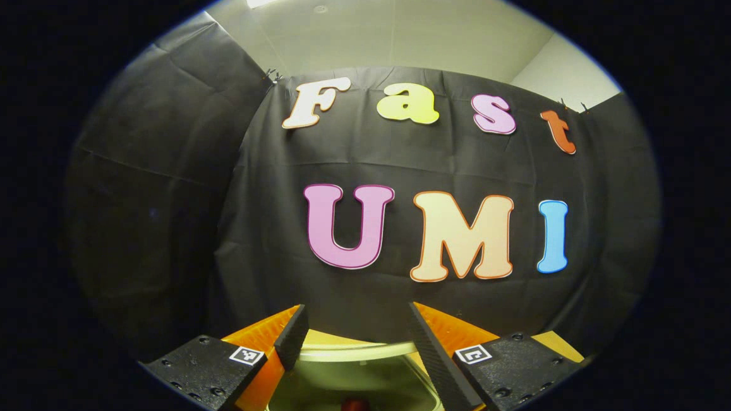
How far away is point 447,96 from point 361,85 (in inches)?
13.93

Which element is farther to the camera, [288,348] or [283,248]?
[283,248]

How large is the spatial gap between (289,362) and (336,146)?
65.9 centimetres

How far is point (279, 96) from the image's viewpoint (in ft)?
2.46

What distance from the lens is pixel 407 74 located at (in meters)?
0.70

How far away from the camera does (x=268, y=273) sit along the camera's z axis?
64.9 centimetres

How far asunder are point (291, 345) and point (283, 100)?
3.185 feet

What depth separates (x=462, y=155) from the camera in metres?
0.59

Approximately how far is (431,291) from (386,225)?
0.877ft

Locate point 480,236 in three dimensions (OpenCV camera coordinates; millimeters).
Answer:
(338, 98, 518)

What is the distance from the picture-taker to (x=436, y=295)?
1.719 ft

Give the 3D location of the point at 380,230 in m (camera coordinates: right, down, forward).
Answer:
(0.044, 0.080, 0.572)

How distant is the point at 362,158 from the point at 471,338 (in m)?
0.60

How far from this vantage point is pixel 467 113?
2.027ft

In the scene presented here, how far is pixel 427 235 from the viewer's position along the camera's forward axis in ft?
1.79

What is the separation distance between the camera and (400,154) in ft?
1.99

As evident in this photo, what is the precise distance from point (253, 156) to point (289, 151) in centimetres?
16.8

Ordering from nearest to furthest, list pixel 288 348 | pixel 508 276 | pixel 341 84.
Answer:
1. pixel 288 348
2. pixel 508 276
3. pixel 341 84

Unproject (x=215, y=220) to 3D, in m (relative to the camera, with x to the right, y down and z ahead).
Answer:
(-0.544, 0.052, 0.584)

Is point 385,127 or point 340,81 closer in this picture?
point 385,127

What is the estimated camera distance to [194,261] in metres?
0.46

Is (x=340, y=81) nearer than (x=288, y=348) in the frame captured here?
No

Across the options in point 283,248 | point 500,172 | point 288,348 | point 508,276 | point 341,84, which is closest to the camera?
point 288,348
